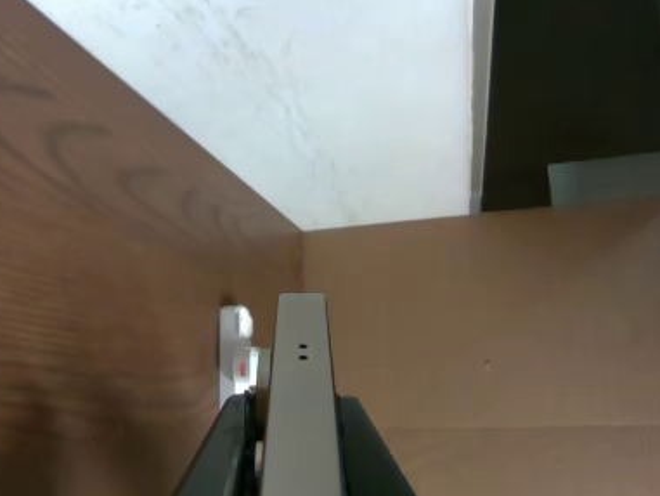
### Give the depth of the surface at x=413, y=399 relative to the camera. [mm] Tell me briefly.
Roughly 1102 millimeters.

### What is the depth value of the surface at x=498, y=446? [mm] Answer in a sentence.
The surface at x=498, y=446 sits about 1048 millimeters away.

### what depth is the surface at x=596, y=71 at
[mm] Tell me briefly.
Estimated at 806 millimeters.

